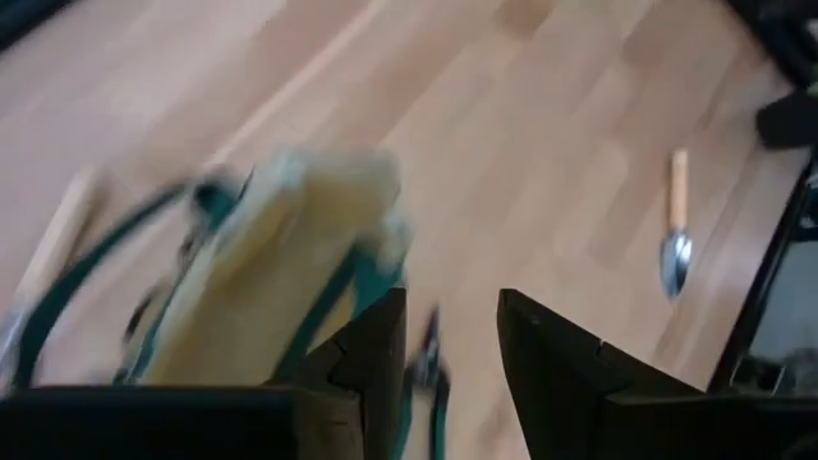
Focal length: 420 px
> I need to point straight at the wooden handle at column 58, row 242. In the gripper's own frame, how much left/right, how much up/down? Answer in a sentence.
The gripper should go 27 centimetres left and 5 centimetres down.
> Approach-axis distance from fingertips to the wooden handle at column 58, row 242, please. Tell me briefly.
About 18 centimetres.
